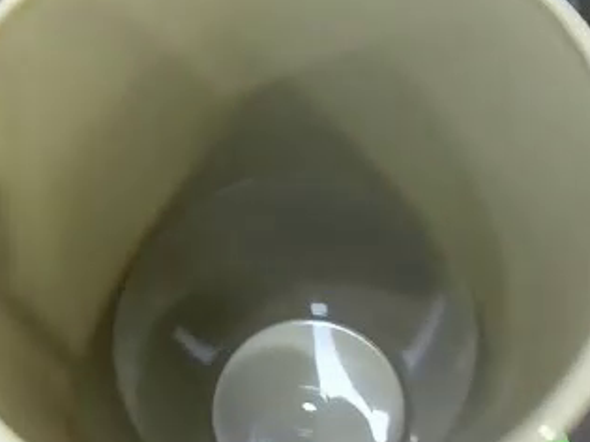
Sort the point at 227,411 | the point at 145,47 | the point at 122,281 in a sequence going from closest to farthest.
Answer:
the point at 145,47, the point at 122,281, the point at 227,411

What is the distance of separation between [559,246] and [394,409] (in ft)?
0.248

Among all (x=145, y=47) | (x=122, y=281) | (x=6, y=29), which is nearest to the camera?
(x=6, y=29)

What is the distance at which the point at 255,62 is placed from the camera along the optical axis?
4.60 inches

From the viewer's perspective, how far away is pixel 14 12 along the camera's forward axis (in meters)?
0.085

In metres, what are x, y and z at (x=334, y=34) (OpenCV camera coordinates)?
(0.006, -0.031, 0.111)

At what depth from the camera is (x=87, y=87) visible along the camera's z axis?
4.07 inches

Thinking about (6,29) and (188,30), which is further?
(188,30)

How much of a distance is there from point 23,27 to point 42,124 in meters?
0.017

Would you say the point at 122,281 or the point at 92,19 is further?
the point at 122,281

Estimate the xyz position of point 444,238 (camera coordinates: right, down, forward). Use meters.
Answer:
(0.031, 0.004, 0.138)

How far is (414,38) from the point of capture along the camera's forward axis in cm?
10.6

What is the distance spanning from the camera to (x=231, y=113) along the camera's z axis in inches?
4.95

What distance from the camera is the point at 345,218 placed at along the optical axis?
0.148m

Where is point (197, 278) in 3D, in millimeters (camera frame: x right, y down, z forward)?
(-22, 13, 150)

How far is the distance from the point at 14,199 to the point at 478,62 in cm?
7.4

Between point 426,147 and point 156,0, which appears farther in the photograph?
point 426,147

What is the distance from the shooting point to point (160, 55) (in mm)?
109

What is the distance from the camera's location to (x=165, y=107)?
4.66 inches

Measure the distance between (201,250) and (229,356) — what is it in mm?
31

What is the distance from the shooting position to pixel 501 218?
118mm

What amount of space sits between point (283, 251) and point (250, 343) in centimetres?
2.7

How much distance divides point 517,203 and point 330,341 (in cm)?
7.0
